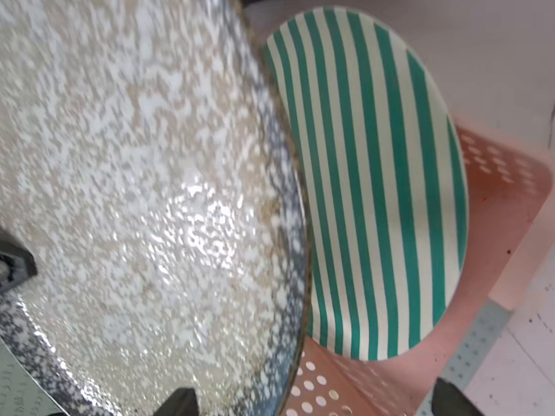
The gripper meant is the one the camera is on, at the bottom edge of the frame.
Q: How far the fingers are from the green-and-white striped plate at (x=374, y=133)? In centimetres, please.
A: ~15.9 cm.
Q: Please say distance from gripper finger tip until the pink basket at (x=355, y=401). In centimetres, please.
A: ~19.5 cm.
